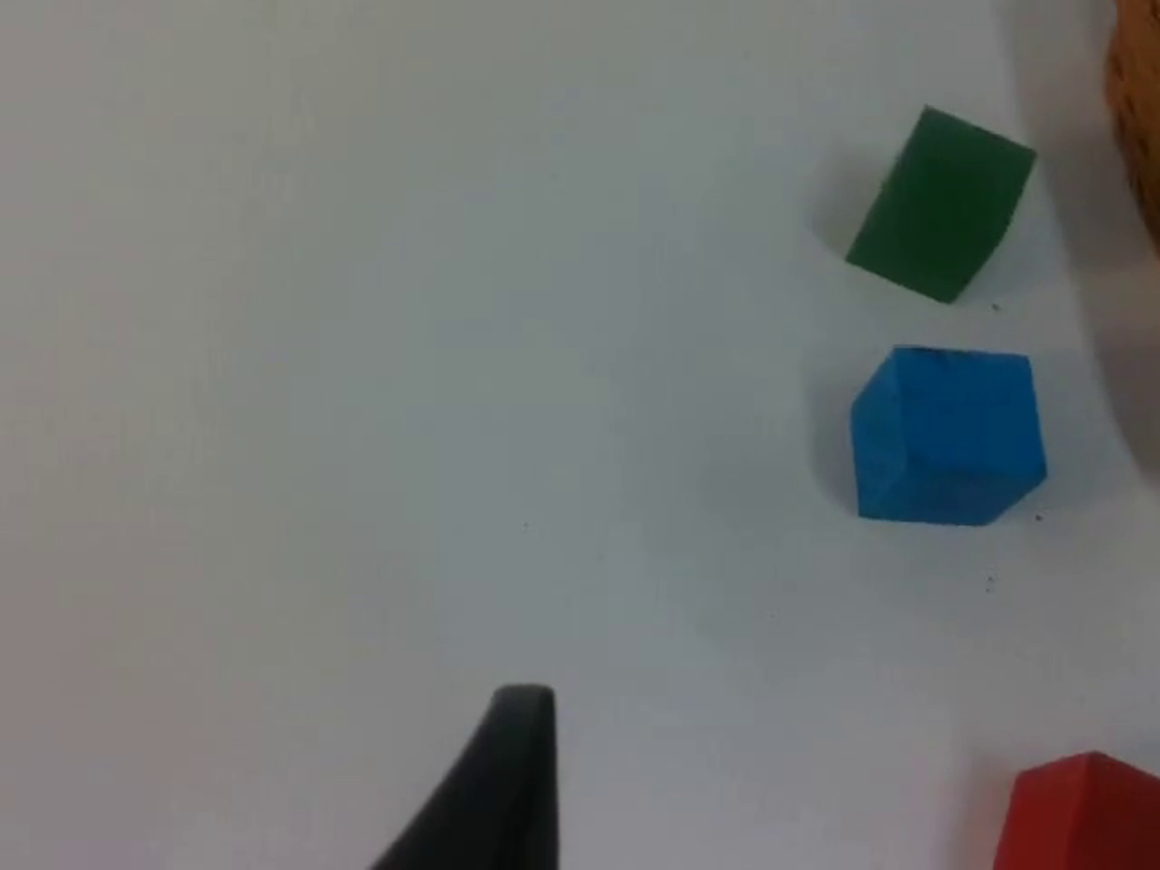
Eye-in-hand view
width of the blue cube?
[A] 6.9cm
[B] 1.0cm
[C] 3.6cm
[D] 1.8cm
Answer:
[A] 6.9cm
